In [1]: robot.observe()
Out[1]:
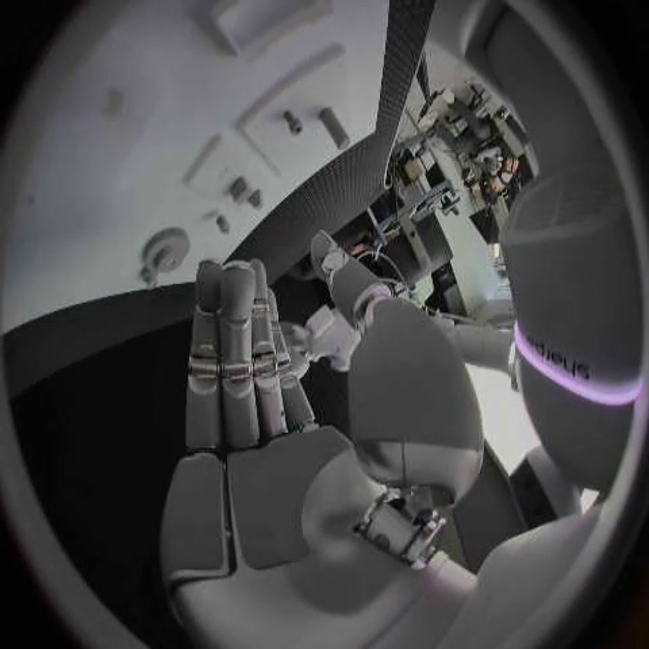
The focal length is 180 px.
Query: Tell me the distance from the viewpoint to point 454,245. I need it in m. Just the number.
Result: 2.71
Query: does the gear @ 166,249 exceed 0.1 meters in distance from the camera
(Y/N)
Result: Y.
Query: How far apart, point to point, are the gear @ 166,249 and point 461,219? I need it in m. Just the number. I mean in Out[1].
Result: 3.77
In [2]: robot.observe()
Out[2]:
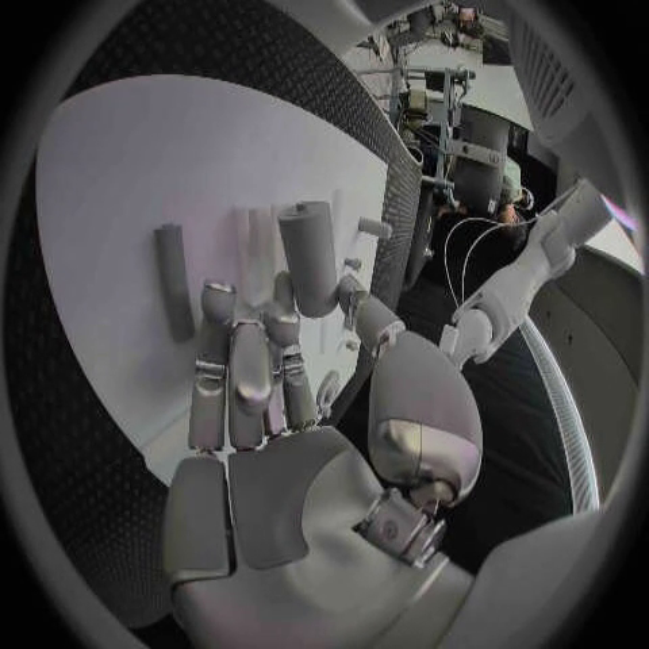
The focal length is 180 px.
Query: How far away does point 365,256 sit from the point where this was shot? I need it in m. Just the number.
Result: 0.29
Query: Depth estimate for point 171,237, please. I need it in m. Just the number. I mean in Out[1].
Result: 0.16
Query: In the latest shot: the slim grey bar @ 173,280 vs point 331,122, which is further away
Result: point 331,122
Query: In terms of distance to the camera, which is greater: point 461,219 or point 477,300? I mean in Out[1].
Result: point 477,300
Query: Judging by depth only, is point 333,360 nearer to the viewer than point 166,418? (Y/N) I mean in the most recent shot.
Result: N.
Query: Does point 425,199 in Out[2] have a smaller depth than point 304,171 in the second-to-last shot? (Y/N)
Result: N.
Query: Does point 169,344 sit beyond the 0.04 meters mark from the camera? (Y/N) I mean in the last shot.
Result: Y.
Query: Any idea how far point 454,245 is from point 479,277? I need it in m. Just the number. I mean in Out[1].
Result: 0.79
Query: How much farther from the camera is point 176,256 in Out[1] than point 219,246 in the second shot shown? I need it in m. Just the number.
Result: 0.09
